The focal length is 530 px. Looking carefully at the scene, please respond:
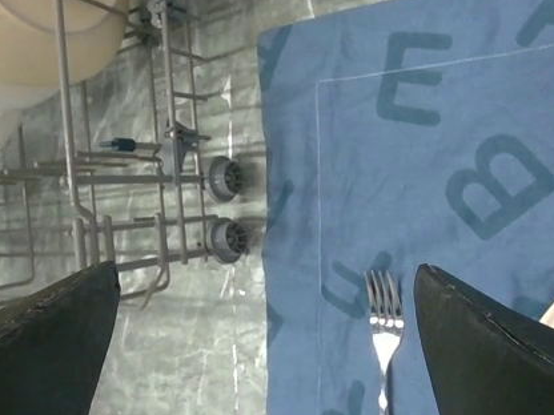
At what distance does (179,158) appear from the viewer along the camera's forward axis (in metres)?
0.356

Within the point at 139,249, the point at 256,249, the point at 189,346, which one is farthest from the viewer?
the point at 139,249

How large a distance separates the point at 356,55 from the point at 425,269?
245mm

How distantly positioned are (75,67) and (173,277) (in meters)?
0.194

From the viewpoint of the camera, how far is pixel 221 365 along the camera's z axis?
438mm

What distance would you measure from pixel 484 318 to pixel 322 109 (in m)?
0.284

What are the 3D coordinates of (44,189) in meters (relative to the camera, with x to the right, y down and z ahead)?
(-0.255, -0.020, 0.574)

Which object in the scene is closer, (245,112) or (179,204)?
(179,204)

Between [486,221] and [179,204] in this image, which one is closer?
[486,221]

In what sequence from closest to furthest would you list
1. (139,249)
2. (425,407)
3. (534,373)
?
(534,373), (425,407), (139,249)

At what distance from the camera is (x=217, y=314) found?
0.439 meters

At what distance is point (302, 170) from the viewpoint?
38.0 cm

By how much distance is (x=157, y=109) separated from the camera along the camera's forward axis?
0.470m

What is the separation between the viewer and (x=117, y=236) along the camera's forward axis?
50.6 centimetres

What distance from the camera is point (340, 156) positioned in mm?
363

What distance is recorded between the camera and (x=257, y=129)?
407 mm

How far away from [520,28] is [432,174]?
0.317 ft

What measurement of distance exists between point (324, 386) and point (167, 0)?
0.290m

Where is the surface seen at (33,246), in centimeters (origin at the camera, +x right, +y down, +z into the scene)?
(-27.5, 4.4, 59.0)

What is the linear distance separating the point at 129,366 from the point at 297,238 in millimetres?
239

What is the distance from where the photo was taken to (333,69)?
1.196 feet

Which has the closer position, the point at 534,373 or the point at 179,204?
the point at 534,373

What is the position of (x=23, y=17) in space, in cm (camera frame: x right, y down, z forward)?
(-15.4, -11.5, 31.8)
